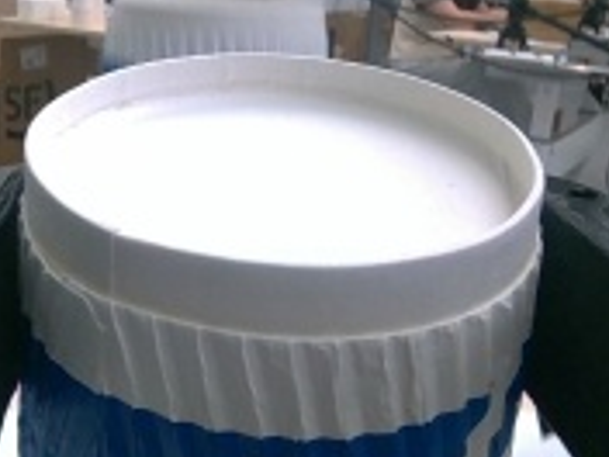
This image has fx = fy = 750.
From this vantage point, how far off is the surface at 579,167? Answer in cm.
331.4
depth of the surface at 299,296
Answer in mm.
69
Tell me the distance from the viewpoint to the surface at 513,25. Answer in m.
1.662
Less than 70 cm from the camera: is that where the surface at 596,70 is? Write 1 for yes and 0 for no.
0
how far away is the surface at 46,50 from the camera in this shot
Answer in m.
2.572
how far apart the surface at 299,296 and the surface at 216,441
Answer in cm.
1.7
